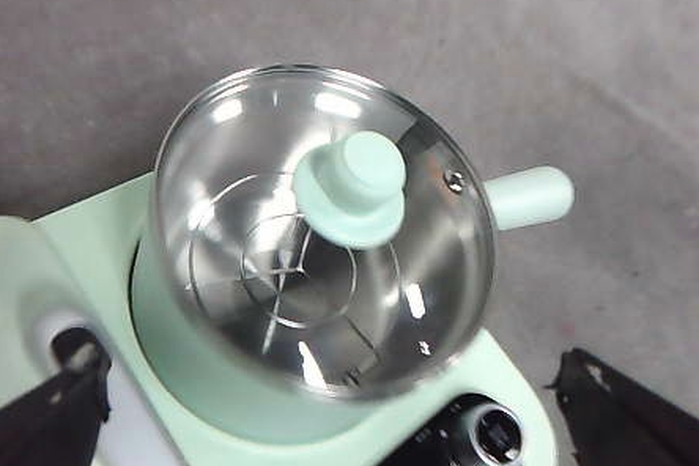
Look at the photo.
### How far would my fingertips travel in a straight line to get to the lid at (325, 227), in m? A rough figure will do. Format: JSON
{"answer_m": 0.16}

